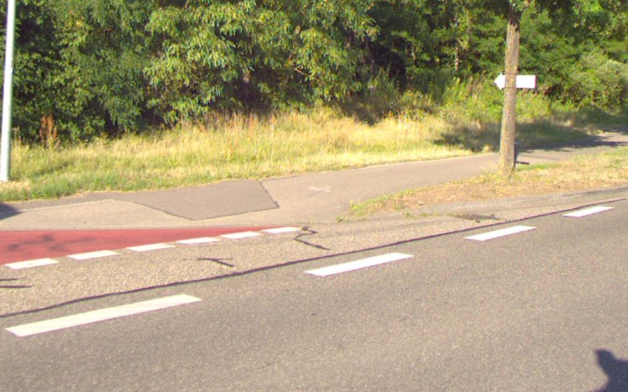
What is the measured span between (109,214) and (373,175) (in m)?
5.77

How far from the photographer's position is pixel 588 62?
140ft

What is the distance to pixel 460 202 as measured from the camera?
38.2 ft

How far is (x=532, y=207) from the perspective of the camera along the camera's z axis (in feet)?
39.3

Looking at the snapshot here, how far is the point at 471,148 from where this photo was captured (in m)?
19.4

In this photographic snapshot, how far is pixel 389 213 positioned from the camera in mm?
11036

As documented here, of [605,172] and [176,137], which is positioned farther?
[176,137]

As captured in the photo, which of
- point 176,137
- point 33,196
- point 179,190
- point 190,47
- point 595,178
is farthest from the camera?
point 190,47

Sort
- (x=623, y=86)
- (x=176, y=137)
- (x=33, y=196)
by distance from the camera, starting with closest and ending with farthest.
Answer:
1. (x=33, y=196)
2. (x=176, y=137)
3. (x=623, y=86)

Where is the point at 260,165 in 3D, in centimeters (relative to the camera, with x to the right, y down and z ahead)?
(-109, -60, 1500)

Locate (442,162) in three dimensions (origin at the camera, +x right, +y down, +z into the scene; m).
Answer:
(2.71, -0.73, 16.58)

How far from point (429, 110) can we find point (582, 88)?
1956 cm

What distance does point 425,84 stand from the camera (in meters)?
34.5

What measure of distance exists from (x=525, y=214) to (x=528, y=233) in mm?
1800

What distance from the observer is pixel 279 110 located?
24.4 meters

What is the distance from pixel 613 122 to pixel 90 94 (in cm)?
2284

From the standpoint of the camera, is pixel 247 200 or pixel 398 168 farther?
pixel 398 168

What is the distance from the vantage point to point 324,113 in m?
25.2

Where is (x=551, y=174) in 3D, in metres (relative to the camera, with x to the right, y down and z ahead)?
(4.29, -0.43, 14.43)

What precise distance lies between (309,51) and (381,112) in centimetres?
637

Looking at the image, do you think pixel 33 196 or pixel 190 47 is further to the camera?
pixel 190 47

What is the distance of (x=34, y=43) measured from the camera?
54.1 ft

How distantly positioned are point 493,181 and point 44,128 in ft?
31.5
